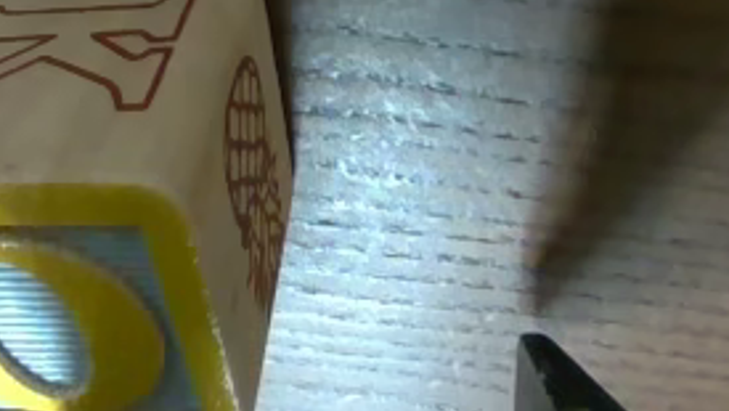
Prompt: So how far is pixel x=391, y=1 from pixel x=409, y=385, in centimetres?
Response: 5.7 centimetres.

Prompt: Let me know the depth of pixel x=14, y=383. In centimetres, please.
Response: 6.7 centimetres.

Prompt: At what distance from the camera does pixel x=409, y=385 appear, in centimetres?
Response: 11.5 centimetres.

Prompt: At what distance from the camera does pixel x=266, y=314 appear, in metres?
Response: 0.075 metres.

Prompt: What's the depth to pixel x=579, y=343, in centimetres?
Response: 10.7 centimetres.

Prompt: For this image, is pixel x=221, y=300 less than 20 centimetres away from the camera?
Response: Yes.

